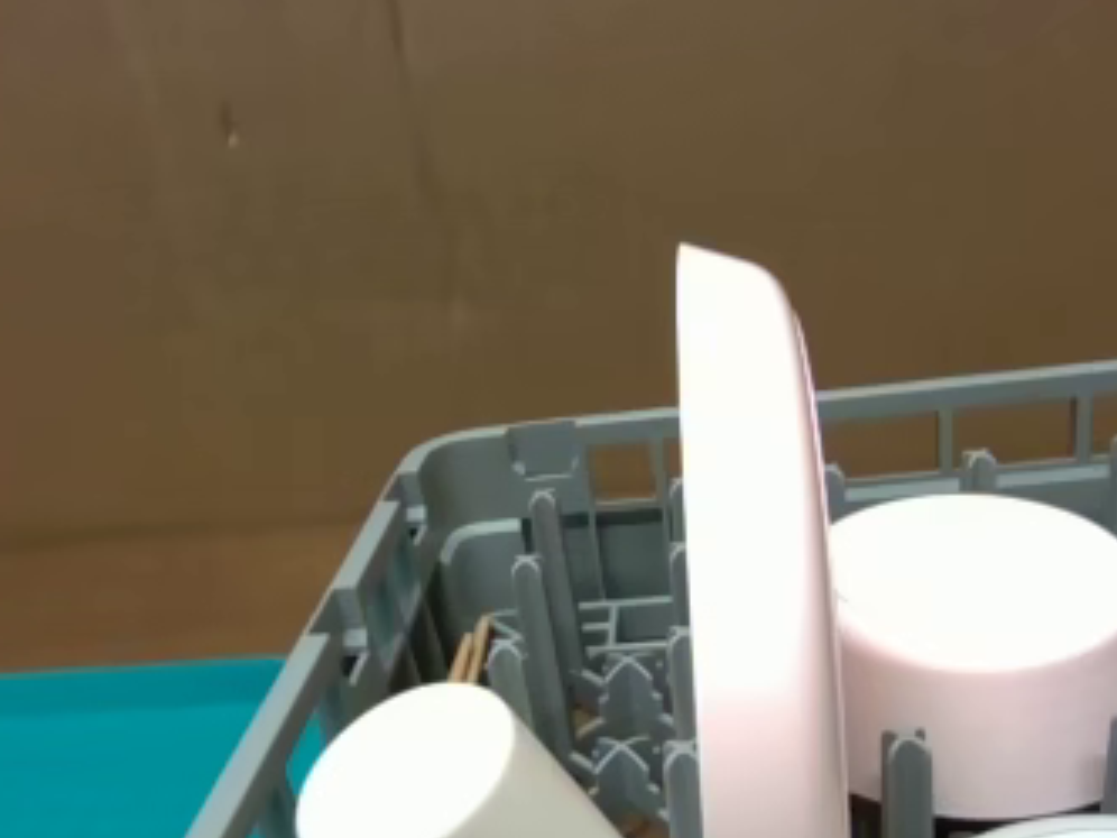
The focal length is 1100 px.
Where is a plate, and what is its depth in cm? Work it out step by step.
Location: (758, 674)
Edges: (694, 672), (838, 662)
Apparent size = sqrt((838 - 694)^2 + (672 - 662)^2) = 144 px
True size ≈ 2.3 cm
Distance from the camera = focal length * true size / apparent size = 1100 * 2.3 / 144 = 17.6 cm
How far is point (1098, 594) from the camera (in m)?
0.29
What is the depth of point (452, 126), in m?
0.56
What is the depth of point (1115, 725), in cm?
27.9
